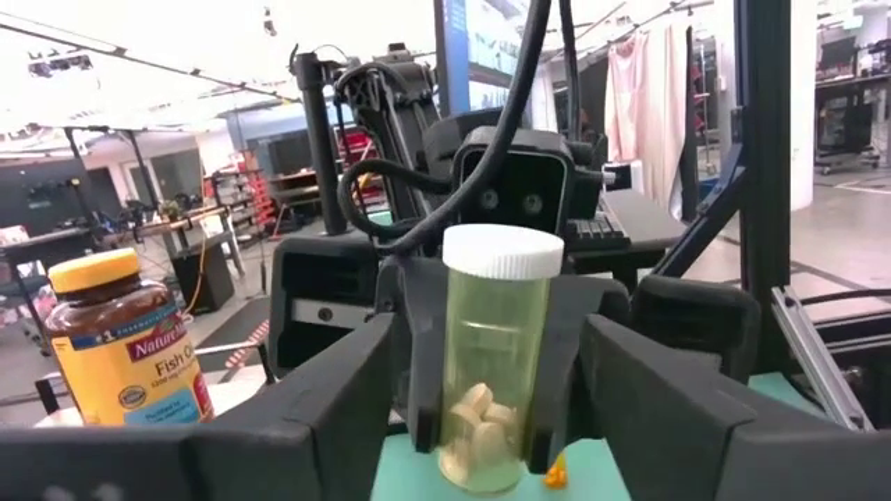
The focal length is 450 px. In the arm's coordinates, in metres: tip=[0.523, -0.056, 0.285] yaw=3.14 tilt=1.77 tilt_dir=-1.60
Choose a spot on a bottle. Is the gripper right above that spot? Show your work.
Bottle: at (490, 363)
Going straight down, the gripper lands at: (491, 333)
Error right in the picture: about -0.002 m
Error up in the picture: about -0.008 m
Picture right, in the arm's axes = (cos(yaw), sin(yaw)) = (cos(3.14), sin(3.14)) = (-1.000, 0.002)
Picture up, in the arm's axes = (-sin(yaw), cos(yaw)) = (-0.002, -1.000)
Move = error right * picture right + error up * picture up = -0.002 * (-1.000, 0.002) + (-0.008) * (-0.002, -1.000) = (0.002, 0.008) m
New position = tip + move = (0.523, -0.056) + (0.002, 0.008) = (0.525, -0.048) m
Distance to move = sqrt(0.002^2 + 0.008^2) = 0.008 m
Lined up (within 0.02 m)? 0.008 < 0.02, so yes
